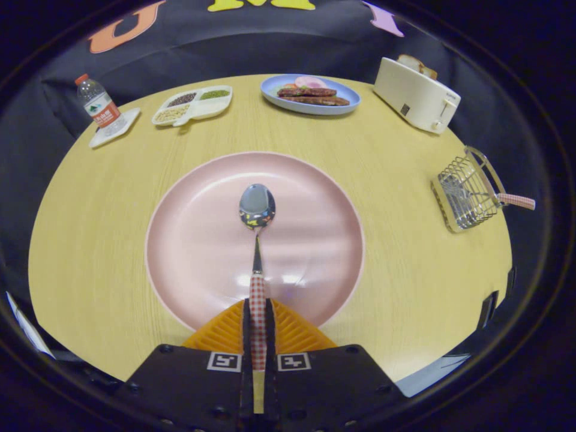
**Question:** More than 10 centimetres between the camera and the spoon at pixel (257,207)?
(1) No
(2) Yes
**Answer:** 2

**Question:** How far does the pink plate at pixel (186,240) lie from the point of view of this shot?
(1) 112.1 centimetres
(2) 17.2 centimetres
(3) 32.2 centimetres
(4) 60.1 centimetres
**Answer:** 2

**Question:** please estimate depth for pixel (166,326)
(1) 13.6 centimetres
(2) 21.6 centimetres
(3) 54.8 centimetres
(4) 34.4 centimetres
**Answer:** 1

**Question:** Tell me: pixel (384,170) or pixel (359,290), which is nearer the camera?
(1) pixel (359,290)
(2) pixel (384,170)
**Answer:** 1

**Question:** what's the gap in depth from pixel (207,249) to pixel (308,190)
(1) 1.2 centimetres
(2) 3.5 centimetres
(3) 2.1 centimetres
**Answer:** 2

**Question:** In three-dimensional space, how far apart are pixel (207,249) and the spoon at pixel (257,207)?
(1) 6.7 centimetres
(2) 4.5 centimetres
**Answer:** 1

